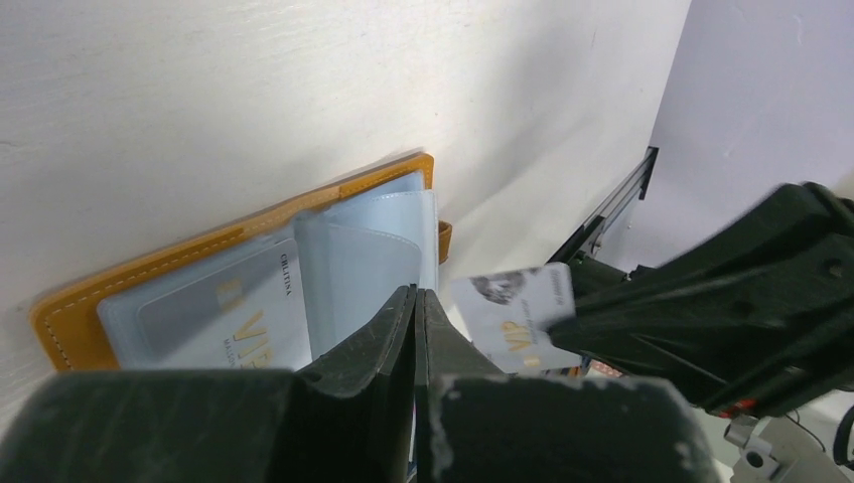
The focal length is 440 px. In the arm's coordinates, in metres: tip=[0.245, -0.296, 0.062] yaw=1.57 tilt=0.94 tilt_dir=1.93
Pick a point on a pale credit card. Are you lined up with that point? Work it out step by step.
Pale credit card: at (511, 302)
Going straight down, the gripper lands at: (332, 248)
Gap right in the image ~ 0.054 m
Gap up in the image ~ -0.037 m
Image right, in the arm's axes = (cos(yaw), sin(yaw)) = (cos(1.57), sin(1.57)) = (0.001, 1.000)
Image up, in the arm's axes = (-sin(yaw), cos(yaw)) = (-1.000, 0.001)
Move = gap right * image right + gap up * image up = 0.054 * (0.001, 1.000) + (-0.037) * (-1.000, 0.001) = (0.037, 0.054) m
Goal = tip + move = (0.245, -0.296) + (0.037, 0.054) = (0.282, -0.242) m
Length of the move = sqrt(0.037**2 + 0.054**2) = 0.065 m
Lined up (within 0.02 m)? 0.065 >= 0.02, so no
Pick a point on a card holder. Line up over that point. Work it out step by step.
Card holder: at (63, 316)
Going straight down, the gripper lands at: (332, 248)
Gap right in the image ~ -0.082 m
Gap up in the image ~ 0.020 m, ignoring height (the point only appears below the landing spot because of the viewpoint)
Image right, in the arm's axes = (cos(yaw), sin(yaw)) = (cos(1.57), sin(1.57)) = (0.001, 1.000)
Image up, in the arm's axes = (-sin(yaw), cos(yaw)) = (-1.000, 0.001)
Move = gap right * image right + gap up * image up = -0.082 * (0.001, 1.000) + 0.020 * (-1.000, 0.001) = (-0.020, -0.082) m
Goal = tip + move = (0.245, -0.296) + (-0.020, -0.082) = (0.225, -0.378) m
Length of the move = sqrt((-0.020)**2 + (-0.082)**2) = 0.084 m
Lined up before the move (within 0.02 m)? 0.084 >= 0.02, so no
